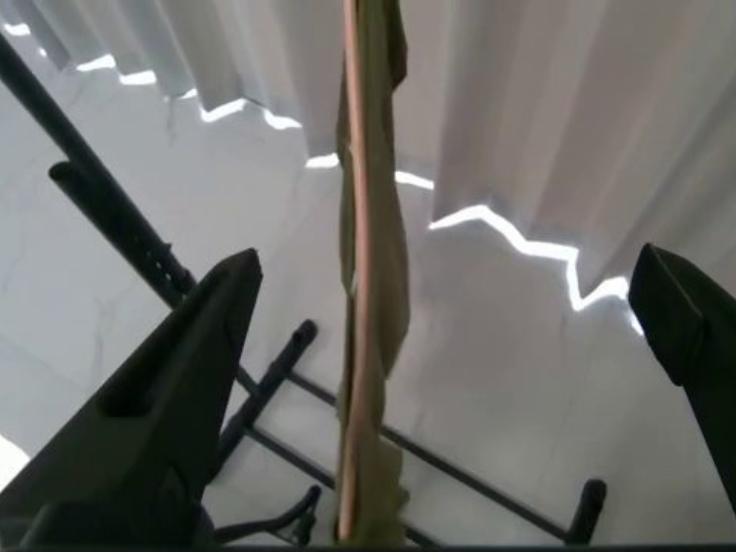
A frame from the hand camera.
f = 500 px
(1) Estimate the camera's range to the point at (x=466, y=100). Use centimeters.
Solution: 99.6 cm.
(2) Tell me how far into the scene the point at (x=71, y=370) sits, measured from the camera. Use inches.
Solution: 44.1 in.
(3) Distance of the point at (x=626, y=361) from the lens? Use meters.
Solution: 1.094 m.
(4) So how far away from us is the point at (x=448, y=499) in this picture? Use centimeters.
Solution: 98.9 cm.
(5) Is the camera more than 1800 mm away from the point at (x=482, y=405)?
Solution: No.
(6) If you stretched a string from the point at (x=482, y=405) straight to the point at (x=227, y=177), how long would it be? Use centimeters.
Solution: 91.9 cm.
